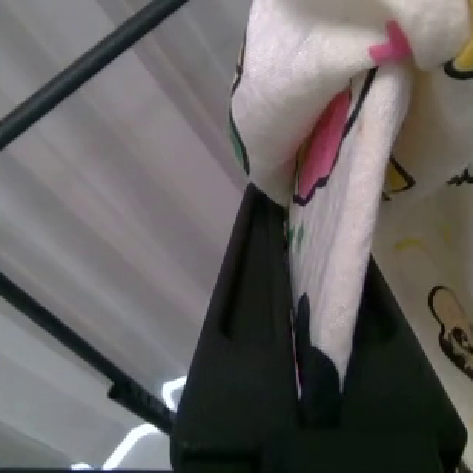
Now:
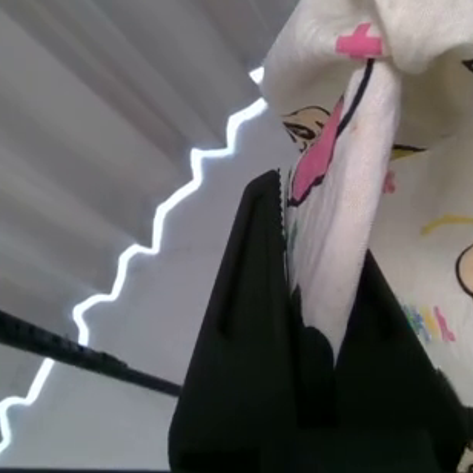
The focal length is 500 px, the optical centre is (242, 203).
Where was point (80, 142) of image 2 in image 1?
[202, 219]
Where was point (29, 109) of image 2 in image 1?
[166, 185]
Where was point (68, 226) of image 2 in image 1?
[174, 295]
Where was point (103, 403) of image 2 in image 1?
out of view
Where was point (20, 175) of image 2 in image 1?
[145, 242]
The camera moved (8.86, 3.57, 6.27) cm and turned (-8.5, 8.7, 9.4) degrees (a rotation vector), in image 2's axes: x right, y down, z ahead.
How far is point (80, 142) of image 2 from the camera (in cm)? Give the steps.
Same point in image 1: (202, 219)
Lens distortion: small
Corrected for the turn = (202, 219) rotated by (8.5, -8.7, -9.4) degrees = (121, 157)
Disparity in x = 121 - 80 = 41 px
Pixels from centre = 121 - 242 = -121 px
Depth = (focal length · move right - pixels from centre · move ahead) / disparity = (500 · 8.86 - (-121) · 6.27) / 41 = (4430 - (-758.67)) / 41 = 5188.67 / 41 = 126.6 cm
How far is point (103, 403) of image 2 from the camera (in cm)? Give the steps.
Same point in image 1: out of view, so can't triangulate
Depth by eye ≈ 128.4 cm
